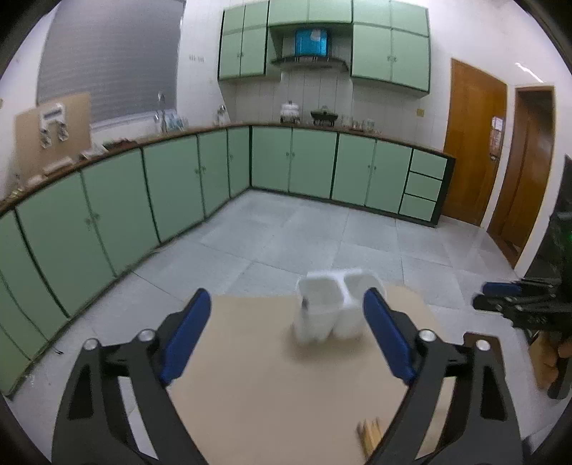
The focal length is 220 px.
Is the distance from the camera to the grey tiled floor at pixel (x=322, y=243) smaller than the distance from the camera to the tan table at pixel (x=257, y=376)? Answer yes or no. No.
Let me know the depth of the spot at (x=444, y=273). 1.34 m.
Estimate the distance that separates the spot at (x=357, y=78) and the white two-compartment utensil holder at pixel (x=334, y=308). 2.19 m.
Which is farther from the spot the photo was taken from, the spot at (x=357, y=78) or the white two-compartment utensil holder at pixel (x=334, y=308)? The spot at (x=357, y=78).
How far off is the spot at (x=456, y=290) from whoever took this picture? 1.18 m.
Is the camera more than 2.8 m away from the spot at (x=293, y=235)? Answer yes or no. No.
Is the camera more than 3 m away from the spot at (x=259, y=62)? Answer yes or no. No.
